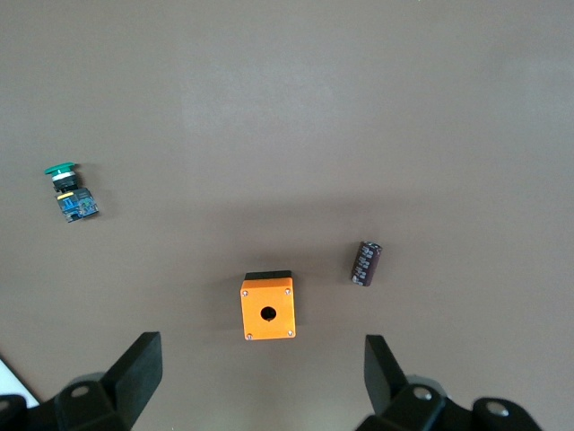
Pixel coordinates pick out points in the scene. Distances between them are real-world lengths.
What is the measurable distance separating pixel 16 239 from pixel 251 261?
14.05 inches

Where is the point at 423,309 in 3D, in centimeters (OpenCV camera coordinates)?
(21.7, 14.9, 55.7)

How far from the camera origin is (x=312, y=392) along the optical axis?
23.08 inches

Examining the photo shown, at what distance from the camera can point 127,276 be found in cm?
53.6

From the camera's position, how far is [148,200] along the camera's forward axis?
1.678 ft

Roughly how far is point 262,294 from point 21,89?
0.438m

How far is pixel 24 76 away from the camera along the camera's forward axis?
1.548ft

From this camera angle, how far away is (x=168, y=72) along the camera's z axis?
47.4cm

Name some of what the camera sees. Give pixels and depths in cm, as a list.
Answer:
- button (71,193): 47.9 cm

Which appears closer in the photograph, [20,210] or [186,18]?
[186,18]

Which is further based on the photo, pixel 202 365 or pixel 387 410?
pixel 202 365

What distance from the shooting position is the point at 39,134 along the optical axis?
488mm

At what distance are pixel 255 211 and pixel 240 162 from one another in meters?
0.075

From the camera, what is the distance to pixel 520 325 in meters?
0.566

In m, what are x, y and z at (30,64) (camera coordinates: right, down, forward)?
(-0.352, -0.208, 0.469)

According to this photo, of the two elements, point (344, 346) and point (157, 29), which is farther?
point (344, 346)

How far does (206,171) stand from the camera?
504mm

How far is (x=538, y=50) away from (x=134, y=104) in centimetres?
56.8
